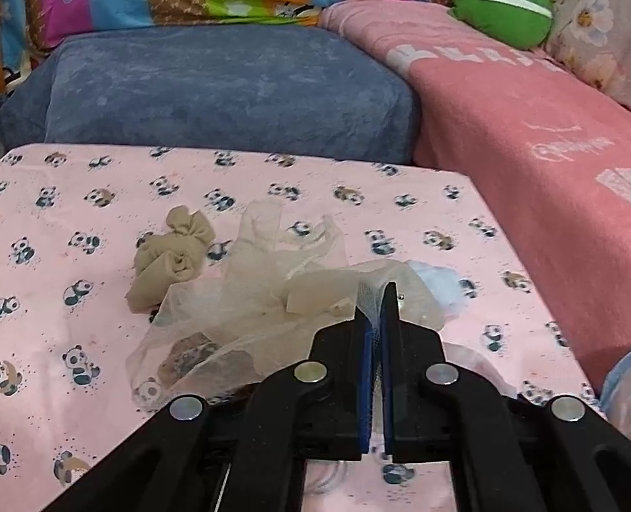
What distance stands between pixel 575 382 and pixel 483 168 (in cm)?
43.2

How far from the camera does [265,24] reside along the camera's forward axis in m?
0.905

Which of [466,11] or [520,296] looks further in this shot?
[466,11]

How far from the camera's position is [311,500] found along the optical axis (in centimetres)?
24.4

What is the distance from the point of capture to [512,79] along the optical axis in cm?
76.4

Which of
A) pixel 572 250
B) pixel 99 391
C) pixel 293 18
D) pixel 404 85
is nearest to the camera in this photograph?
pixel 99 391

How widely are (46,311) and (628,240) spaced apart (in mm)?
685

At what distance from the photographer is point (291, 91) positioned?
681 mm

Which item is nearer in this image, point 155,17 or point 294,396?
point 294,396

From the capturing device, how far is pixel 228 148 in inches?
24.78

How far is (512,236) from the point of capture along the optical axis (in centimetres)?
61.7

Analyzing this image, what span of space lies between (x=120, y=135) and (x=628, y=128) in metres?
1.094

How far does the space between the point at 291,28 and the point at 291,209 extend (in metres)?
0.720

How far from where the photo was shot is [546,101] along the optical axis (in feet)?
2.392

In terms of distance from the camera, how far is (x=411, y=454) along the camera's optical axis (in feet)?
0.238

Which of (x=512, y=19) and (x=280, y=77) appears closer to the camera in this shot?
(x=280, y=77)

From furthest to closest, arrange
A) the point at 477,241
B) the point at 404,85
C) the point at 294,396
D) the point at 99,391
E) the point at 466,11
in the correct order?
the point at 466,11
the point at 404,85
the point at 477,241
the point at 99,391
the point at 294,396

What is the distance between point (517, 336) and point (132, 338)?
35.2cm

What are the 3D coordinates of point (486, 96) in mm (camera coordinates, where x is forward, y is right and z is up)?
(659, 316, 293)

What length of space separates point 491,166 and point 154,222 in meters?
0.531

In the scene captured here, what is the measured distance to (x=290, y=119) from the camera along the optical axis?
671 millimetres

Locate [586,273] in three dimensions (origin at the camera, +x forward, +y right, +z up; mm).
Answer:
(496, 391, -40)

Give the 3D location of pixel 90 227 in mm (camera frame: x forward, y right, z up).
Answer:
(377, -237, 20)
